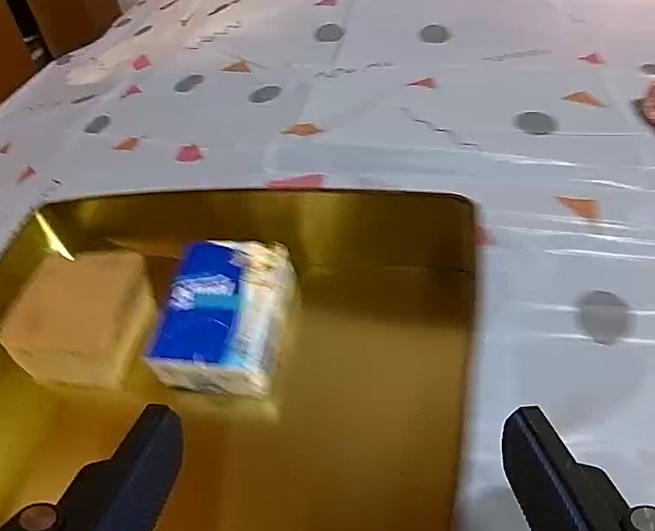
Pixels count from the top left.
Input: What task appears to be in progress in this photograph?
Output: Handling objects in a container
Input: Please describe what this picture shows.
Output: A gripper's two dark fingers are positioned above a table with a patterned white covering, where a shiny gold container holds a tan block and a blue and white package.
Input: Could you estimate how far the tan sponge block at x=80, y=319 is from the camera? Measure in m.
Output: 0.234 meters.
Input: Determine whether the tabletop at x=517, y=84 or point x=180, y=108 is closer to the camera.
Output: The tabletop at x=517, y=84.
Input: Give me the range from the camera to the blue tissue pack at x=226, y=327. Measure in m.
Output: 0.227 meters.
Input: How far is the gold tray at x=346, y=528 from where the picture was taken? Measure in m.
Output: 0.189 meters.
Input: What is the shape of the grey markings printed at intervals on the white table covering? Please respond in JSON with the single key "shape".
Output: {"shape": "round"}
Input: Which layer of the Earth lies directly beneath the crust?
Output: The mantle
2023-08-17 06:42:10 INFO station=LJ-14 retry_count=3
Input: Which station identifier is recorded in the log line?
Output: The recorded station identifier is LJ-14.
